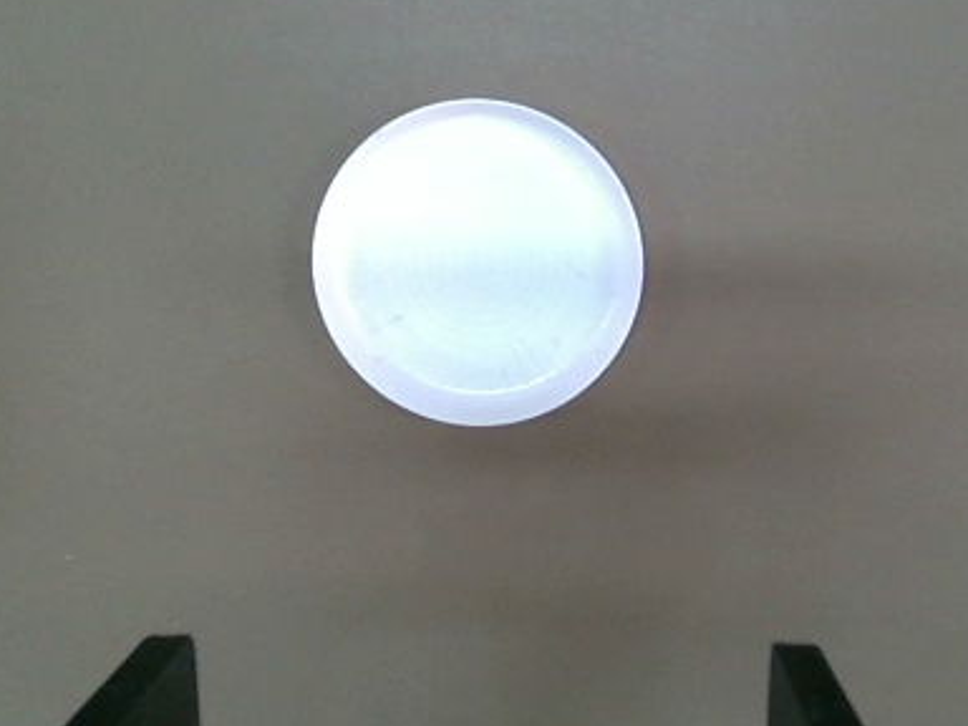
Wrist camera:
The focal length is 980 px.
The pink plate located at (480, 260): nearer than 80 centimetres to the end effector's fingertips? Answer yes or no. yes
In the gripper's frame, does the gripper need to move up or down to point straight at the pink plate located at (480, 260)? up
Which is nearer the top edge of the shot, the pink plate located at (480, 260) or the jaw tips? the pink plate located at (480, 260)
